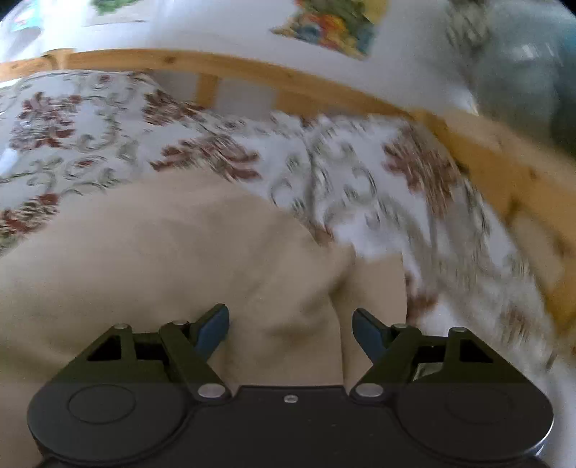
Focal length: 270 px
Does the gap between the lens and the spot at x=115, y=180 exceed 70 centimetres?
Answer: no
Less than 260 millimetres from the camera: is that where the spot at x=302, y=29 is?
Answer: no
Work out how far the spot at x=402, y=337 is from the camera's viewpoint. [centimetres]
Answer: The spot at x=402, y=337 sits about 8.0 centimetres away.
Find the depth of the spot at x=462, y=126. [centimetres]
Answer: 45.9 centimetres or so.
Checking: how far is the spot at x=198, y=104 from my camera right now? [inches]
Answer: The depth is 20.7 inches.
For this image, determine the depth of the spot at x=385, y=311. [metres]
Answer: The depth is 0.180 metres.
